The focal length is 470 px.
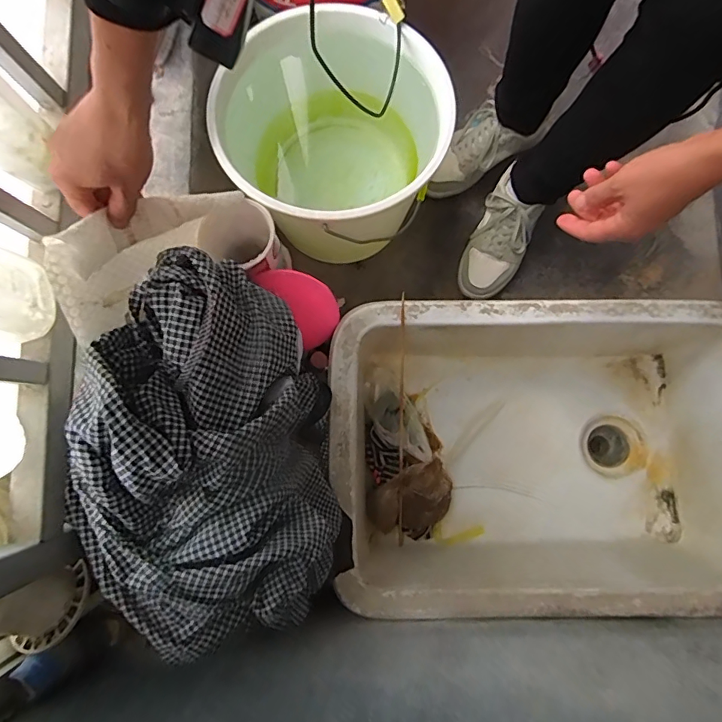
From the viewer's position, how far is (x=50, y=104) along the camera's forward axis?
43.2 centimetres

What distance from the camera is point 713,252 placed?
834 millimetres

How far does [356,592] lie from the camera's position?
1.895 feet

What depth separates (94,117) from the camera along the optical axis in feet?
1.056

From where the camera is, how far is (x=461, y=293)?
2.704 ft

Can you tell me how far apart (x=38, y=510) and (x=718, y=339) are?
83.0cm

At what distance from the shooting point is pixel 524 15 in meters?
0.578

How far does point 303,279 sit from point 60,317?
26.0cm

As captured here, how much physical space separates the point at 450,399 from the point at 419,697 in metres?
0.441

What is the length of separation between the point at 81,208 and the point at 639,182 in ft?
1.517

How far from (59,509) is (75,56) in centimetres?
42.7

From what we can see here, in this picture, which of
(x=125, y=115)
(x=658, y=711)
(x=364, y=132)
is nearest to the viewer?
(x=125, y=115)

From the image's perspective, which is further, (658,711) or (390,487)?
(390,487)

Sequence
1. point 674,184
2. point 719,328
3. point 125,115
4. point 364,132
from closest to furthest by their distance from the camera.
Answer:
point 125,115
point 674,184
point 719,328
point 364,132

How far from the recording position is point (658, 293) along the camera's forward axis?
2.698ft

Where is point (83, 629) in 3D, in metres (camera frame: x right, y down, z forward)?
(-0.268, 0.259, 0.449)

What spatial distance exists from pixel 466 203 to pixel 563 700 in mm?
726

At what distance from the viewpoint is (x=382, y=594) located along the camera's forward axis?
58.0 centimetres

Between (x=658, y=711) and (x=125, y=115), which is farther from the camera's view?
(x=658, y=711)

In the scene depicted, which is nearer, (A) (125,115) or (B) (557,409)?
(A) (125,115)

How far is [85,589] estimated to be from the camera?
0.443m

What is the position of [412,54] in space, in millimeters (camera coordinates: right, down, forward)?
(68, -408, 618)

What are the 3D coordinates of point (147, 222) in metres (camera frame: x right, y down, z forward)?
(-0.203, -0.132, 0.443)
